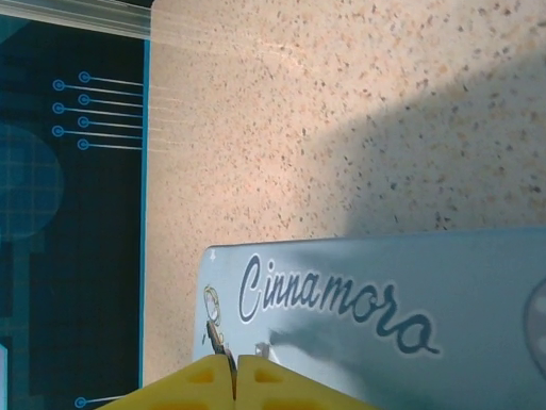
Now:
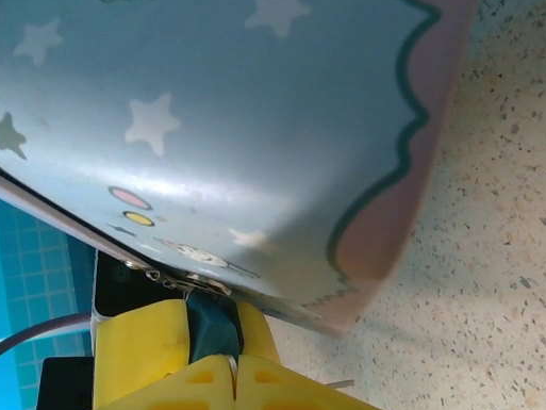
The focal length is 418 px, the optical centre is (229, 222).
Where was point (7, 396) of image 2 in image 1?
out of view
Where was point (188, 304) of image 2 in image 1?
moved
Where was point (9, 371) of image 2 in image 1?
out of view
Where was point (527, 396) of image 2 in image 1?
out of view
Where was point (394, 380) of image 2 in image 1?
out of view
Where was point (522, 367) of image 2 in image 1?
out of view
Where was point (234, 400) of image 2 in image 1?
on the gripper
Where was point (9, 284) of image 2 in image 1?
out of view
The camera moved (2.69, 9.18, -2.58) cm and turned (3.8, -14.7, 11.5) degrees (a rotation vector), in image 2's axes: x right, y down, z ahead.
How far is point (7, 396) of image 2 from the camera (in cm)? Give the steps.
In image 1: out of view, so can't triangulate
Estimated depth ≈ 66.9 cm
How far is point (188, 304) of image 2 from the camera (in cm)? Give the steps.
In image 1: it moved, so can't triangulate
Estimated depth ≈ 11.5 cm
